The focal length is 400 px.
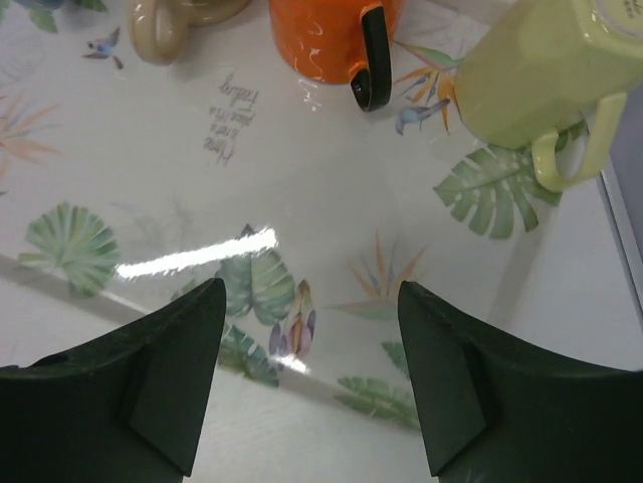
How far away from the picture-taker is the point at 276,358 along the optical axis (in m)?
0.276

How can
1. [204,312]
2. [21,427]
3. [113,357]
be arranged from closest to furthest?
[21,427] < [113,357] < [204,312]

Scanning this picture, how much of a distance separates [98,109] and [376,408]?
0.288m

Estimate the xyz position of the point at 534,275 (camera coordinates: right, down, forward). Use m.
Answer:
(0.153, 0.025, 0.279)

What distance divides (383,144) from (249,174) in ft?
0.316

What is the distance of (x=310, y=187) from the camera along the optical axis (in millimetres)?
277

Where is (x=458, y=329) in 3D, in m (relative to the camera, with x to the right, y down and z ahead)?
(0.034, 0.022, 0.095)

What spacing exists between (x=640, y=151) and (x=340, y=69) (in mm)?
231

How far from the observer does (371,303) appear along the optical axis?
276 mm

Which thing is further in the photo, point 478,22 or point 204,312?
point 478,22

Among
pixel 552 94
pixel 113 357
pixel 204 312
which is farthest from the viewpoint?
pixel 552 94

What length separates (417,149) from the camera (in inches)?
10.99

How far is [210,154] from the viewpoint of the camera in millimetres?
277

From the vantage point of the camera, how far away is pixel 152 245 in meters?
0.276

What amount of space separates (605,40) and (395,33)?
14.4 centimetres

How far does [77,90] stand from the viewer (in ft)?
0.915

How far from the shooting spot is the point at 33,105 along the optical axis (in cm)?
27.9

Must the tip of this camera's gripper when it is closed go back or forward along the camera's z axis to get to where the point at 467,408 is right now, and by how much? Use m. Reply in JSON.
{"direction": "back", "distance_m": 0.066}

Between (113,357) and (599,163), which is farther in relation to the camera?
(599,163)

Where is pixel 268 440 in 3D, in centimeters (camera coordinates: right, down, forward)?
(-3.6, 14.1, 27.7)

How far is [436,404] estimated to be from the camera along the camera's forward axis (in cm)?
10.4

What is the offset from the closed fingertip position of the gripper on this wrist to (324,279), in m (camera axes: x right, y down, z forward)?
(0.006, 0.008, 0.127)

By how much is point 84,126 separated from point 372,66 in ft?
0.672

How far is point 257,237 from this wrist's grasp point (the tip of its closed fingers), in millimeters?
135

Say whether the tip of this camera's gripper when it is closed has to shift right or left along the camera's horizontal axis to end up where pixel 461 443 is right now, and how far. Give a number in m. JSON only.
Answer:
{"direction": "right", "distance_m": 0.034}

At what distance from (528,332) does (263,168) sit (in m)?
0.221

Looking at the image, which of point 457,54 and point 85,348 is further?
point 457,54
